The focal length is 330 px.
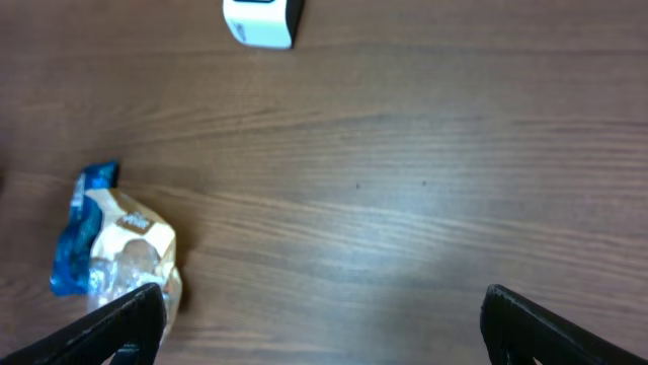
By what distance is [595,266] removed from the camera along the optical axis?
0.328 metres

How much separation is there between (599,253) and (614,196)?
6.2 cm

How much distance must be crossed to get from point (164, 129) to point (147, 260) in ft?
0.636

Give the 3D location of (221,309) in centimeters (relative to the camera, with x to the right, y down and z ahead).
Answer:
(-12.4, 16.0, 40.8)

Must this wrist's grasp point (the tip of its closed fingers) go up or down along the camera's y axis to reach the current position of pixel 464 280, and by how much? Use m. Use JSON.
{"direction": "down", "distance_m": 0.072}

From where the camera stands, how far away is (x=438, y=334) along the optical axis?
0.347m

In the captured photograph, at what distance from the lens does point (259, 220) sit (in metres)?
0.420

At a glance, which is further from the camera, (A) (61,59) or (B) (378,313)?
(A) (61,59)

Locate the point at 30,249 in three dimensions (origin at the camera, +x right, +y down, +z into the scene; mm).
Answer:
(-441, 105, 495)

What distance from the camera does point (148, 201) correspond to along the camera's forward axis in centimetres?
46.5

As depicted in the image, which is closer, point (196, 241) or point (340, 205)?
point (340, 205)

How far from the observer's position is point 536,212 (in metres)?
0.351

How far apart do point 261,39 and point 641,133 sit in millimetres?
458

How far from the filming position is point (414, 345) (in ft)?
1.151

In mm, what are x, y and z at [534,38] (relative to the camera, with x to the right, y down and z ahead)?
(256, -171, 389)

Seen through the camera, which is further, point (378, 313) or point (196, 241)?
point (196, 241)

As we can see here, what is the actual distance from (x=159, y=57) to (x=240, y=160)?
234 mm

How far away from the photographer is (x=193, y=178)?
0.455m

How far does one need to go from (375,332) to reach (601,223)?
0.262m

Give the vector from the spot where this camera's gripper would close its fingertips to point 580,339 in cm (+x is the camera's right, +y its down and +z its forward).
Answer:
(5.0, -0.5, -3.3)

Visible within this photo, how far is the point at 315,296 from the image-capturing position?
385 mm

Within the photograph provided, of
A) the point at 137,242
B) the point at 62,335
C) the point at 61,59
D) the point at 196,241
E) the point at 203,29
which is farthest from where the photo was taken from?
the point at 61,59

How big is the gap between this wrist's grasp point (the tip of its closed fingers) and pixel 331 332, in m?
0.310

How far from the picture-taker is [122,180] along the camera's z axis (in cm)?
48.2

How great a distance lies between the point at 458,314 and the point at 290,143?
281 mm

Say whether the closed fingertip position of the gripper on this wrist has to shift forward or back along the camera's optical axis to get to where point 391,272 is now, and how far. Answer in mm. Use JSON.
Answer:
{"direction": "forward", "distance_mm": 277}

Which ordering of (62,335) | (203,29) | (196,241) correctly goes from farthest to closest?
(203,29) > (196,241) > (62,335)
